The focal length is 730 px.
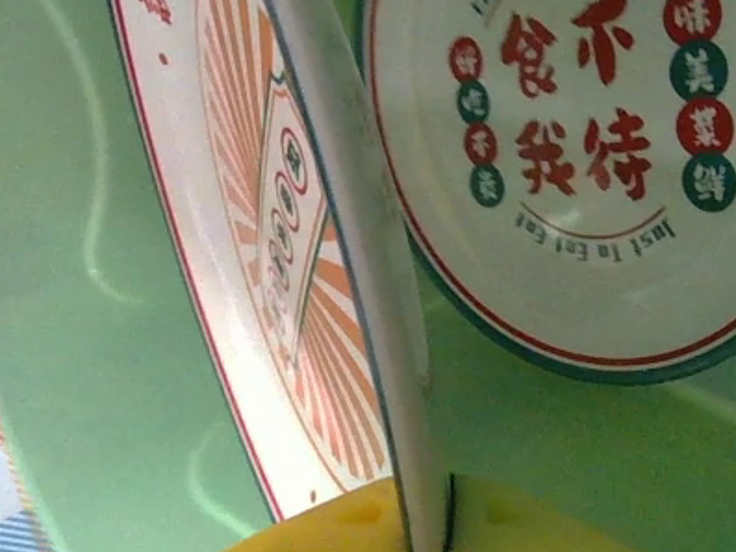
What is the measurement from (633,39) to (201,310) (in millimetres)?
144

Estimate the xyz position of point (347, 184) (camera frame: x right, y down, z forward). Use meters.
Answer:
(-0.002, -0.009, 0.070)

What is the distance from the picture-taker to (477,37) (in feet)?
0.752

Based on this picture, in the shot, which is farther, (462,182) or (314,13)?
(462,182)

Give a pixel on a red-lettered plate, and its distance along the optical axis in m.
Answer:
(629, 95), 0.191 m

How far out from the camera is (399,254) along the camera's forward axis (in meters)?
0.074

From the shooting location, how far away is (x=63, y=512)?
0.254m

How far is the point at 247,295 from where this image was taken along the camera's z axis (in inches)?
7.45

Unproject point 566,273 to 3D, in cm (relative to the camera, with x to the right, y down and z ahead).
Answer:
(6.4, -0.1, 23.0)

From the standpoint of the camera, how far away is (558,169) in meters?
0.221

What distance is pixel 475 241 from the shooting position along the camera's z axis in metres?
0.260

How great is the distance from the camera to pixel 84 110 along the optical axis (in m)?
0.241

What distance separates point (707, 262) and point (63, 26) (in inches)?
7.98

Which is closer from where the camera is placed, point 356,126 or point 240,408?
point 356,126

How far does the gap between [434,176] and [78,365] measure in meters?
0.145

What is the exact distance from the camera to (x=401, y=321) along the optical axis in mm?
72

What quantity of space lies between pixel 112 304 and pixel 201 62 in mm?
137

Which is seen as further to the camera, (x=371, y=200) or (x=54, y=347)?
(x=54, y=347)
